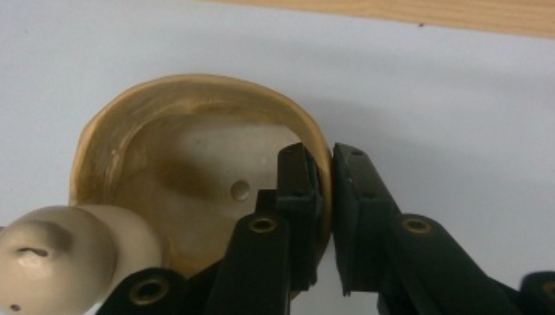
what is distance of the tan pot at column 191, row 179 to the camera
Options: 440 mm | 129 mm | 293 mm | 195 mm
129 mm

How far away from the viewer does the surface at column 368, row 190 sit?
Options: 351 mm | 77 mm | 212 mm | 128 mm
77 mm

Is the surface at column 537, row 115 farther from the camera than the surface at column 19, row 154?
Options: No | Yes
No

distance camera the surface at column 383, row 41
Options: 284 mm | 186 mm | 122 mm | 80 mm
186 mm

